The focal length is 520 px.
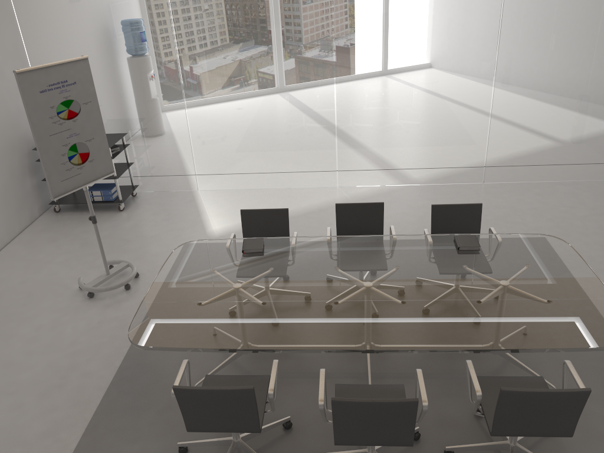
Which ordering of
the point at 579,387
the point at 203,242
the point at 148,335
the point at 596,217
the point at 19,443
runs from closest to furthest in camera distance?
the point at 579,387, the point at 148,335, the point at 19,443, the point at 203,242, the point at 596,217

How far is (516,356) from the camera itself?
12.7 ft

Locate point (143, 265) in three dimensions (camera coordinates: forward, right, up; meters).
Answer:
(5.38, -1.63, -0.40)

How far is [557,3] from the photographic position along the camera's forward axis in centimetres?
575

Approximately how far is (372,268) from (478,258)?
77cm

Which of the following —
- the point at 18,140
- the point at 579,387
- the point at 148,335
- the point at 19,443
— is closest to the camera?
the point at 579,387

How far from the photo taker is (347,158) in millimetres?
6730

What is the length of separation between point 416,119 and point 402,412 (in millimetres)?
4568

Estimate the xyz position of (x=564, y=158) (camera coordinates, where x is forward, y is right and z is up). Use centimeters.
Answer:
(655, 328, 85)

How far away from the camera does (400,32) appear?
5994 mm

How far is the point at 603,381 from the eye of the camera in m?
3.61

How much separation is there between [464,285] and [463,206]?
1.12 m

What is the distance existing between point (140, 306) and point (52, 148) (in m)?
1.72

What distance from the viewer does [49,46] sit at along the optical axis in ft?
20.8

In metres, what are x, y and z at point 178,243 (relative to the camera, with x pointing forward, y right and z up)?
(5.76, -1.36, -0.19)

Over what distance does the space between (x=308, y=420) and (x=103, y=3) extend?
5217 mm

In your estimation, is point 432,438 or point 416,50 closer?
point 432,438

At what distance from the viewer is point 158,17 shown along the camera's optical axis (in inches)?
240

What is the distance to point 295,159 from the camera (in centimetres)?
678

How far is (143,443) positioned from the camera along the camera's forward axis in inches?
132

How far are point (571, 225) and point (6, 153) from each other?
6.35 metres

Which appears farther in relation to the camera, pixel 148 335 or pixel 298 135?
pixel 298 135

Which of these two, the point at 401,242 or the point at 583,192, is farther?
the point at 583,192
